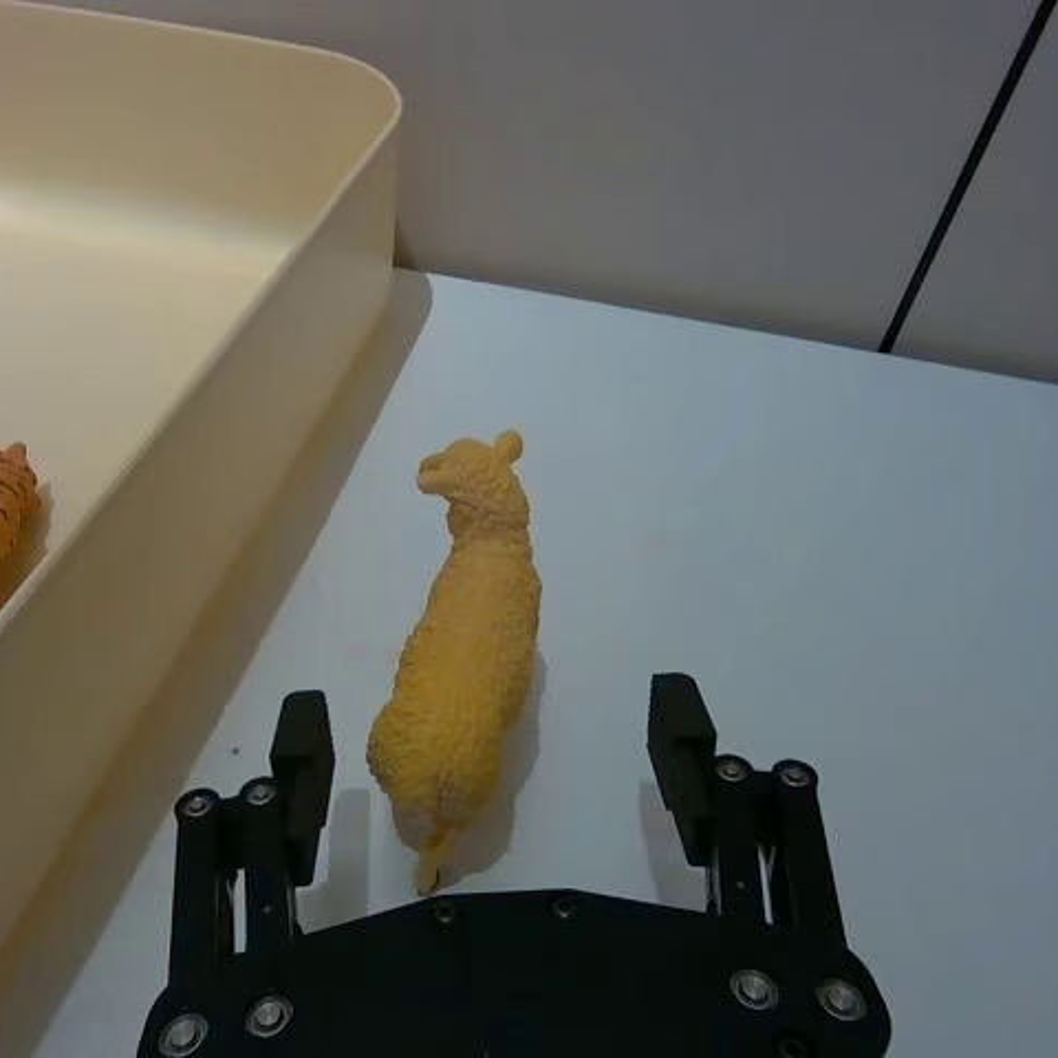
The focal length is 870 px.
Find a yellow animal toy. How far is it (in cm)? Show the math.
Pixel: (468, 640)
Edge pixels: (402, 651), (532, 675)
Span in the image = √((532 − 402)² + (675 − 651)²) = 132 px
Real span ≈ 2.7 cm
Distance = focal length × real span ÷ span in the image = 870 × 2.7 ÷ 132 = 17.8 cm
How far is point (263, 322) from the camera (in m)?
0.204
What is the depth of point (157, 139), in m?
0.335
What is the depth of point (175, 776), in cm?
20.8
